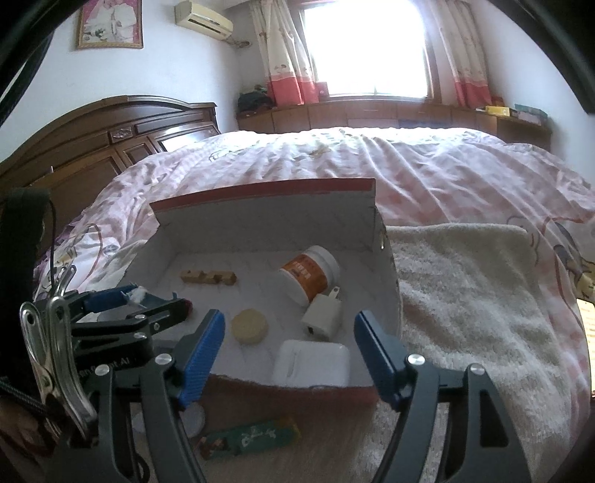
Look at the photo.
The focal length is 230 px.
pixel (330, 314) depth (from camera) - 16.7 centimetres
pixel (457, 271) distance from viewpoint - 19.0 centimetres
farther item, pixel (412, 331) vs pixel (178, 356) - Pixel (412, 331)
true distance pixel (412, 331) to pixel (330, 314) - 7.6 centimetres
pixel (457, 224) camera distance - 22.2 centimetres
